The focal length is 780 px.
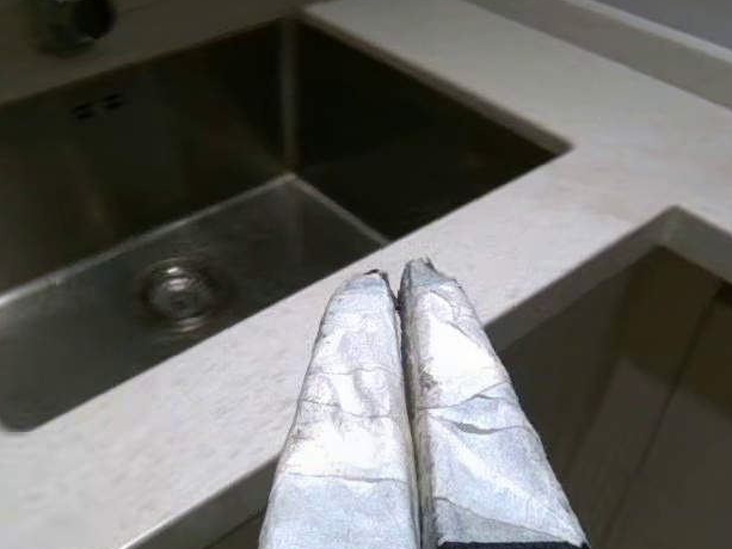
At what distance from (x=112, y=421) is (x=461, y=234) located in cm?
28.8

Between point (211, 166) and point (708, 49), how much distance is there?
53.5cm

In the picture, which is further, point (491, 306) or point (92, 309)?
point (92, 309)

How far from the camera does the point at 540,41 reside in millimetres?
836

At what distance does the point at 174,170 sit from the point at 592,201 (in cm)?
48.4

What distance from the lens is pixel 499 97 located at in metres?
0.74

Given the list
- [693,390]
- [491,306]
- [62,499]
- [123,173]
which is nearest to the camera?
[62,499]

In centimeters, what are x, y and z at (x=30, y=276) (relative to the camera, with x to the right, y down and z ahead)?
(-36.1, 0.2, 82.1)

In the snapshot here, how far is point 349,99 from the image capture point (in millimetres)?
878

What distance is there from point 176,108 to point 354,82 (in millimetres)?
195

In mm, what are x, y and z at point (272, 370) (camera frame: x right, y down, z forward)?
(-55, 57, 453)

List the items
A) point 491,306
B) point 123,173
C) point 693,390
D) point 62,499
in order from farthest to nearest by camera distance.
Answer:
point 123,173
point 693,390
point 491,306
point 62,499

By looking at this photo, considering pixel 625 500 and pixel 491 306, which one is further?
pixel 625 500

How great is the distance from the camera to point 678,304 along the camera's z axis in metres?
0.67

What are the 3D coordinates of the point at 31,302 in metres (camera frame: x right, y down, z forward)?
(-0.354, 0.029, 0.808)

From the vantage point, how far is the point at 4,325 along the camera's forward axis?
77.6cm

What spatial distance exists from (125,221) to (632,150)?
0.54m

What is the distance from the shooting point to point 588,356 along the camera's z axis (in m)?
0.69

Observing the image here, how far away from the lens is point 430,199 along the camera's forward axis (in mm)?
837

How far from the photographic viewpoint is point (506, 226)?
590mm

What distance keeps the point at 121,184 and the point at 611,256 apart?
0.53 meters

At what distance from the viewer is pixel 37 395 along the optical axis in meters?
0.71

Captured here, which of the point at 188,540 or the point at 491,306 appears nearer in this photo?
the point at 188,540
